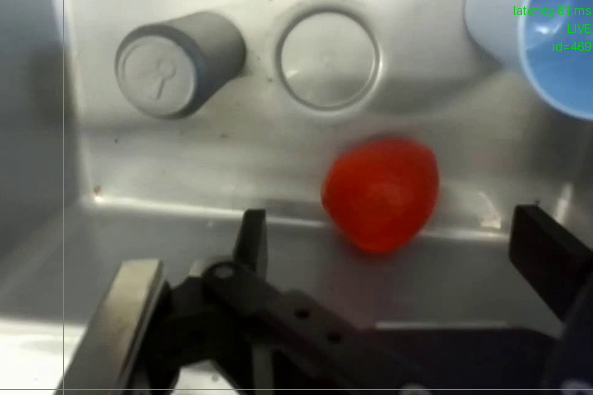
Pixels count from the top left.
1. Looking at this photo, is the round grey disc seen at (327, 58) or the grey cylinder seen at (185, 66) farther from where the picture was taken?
The round grey disc
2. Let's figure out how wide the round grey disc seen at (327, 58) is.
40 mm
